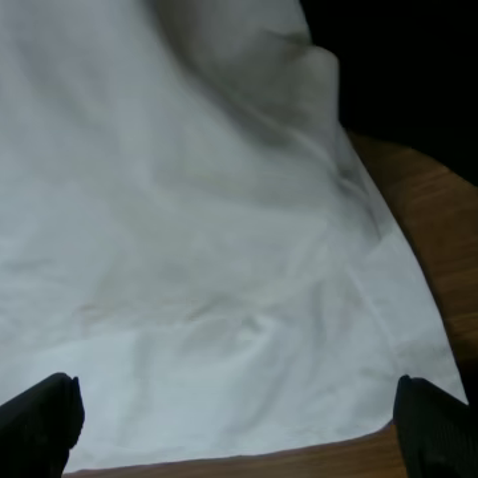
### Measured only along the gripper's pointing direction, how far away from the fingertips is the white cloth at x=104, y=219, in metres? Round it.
0.10

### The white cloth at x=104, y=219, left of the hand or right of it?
left

